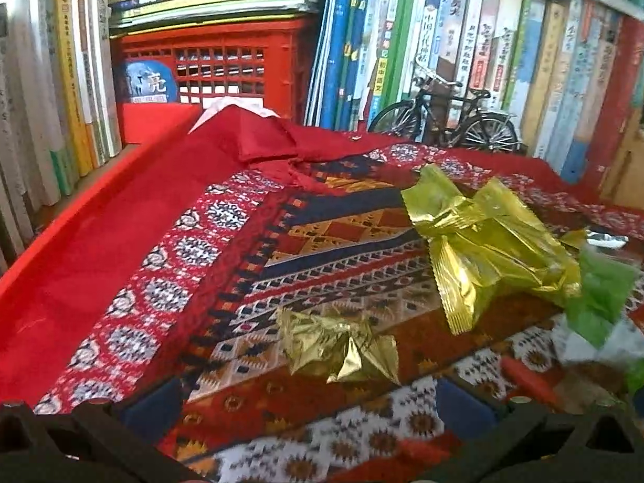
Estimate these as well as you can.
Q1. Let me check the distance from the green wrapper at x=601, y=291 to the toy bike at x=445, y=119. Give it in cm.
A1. Approximately 26.9 cm.

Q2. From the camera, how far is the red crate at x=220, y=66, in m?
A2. Approximately 0.358 m.

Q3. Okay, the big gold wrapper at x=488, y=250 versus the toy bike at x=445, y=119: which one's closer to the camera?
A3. The big gold wrapper.

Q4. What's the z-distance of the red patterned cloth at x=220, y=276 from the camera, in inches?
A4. Approximately 9.7 in.

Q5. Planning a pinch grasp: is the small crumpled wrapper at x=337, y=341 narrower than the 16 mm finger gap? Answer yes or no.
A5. No.

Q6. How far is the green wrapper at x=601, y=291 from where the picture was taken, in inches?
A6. Approximately 7.1 in.

